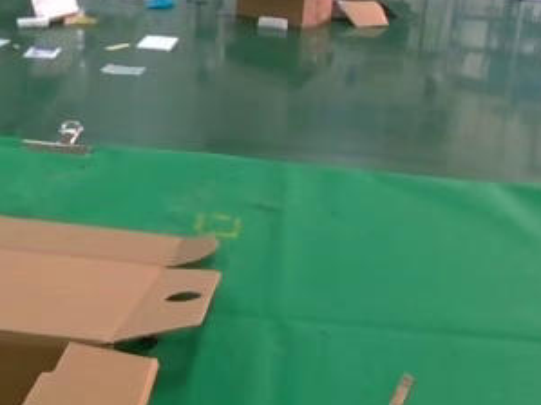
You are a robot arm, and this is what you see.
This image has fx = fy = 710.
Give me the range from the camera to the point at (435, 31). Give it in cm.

415.7 centimetres.

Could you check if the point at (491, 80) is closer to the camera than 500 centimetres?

Yes.

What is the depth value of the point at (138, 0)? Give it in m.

4.350 metres.

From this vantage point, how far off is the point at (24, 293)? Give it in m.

0.464 metres.

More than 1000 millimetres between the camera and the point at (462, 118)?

Yes.

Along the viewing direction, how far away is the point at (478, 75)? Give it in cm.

351.8 centimetres.

